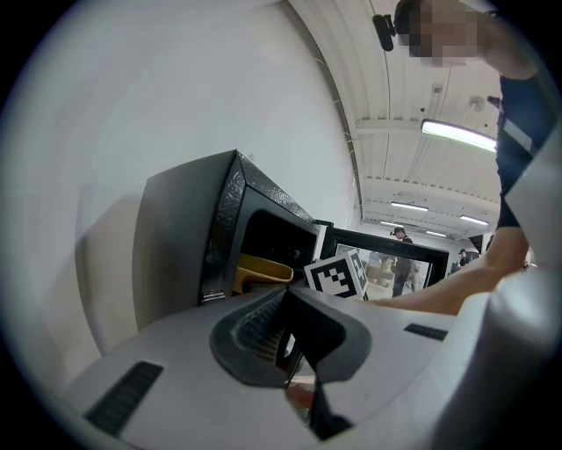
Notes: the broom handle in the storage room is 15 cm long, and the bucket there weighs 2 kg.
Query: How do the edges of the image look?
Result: Dark and curved, with fisheye distortion.
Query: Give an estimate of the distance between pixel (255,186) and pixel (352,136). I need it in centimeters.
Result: 240.3 cm
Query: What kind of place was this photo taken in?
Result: It was taken indoors, in a large room with white walls and a high white ceiling.
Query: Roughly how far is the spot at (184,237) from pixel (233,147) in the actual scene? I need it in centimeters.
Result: 50.2 cm
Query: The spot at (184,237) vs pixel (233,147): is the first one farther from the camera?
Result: no
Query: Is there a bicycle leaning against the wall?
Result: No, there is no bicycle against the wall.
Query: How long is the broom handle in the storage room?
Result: The broom handle is 15 cm long.
